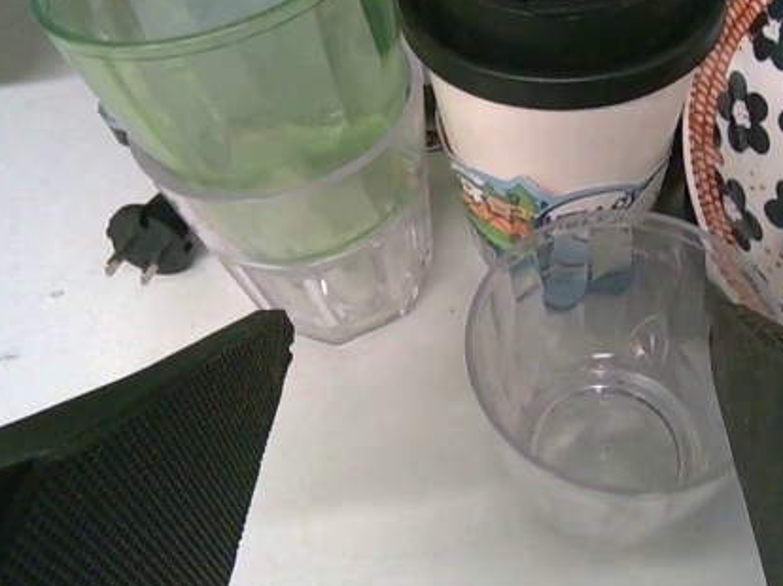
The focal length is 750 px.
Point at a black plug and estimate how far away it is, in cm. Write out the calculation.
Location: (150, 235)
Edge pixels: (131, 204), (156, 273)
Size in the image = √((156 - 131)² + (273 - 204)²) = 73 px
True size ≈ 2.7 cm
Distance from the camera = focal length · true size / size in the image = 750 · 2.7 / 73 = 27.7 cm
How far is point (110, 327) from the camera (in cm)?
26.9
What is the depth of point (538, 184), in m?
0.210
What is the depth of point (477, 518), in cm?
22.0
